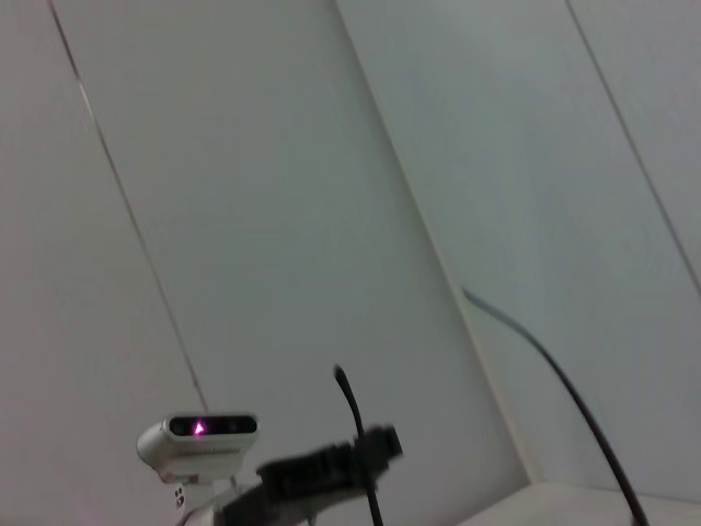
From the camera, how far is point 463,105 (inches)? 32.1 inches
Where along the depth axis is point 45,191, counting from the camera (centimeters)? 81.3 centimeters
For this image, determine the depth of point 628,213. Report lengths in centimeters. 65.2 centimeters
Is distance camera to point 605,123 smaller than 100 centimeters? yes
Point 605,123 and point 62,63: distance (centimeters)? 64.7 centimeters
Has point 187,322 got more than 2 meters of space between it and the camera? no
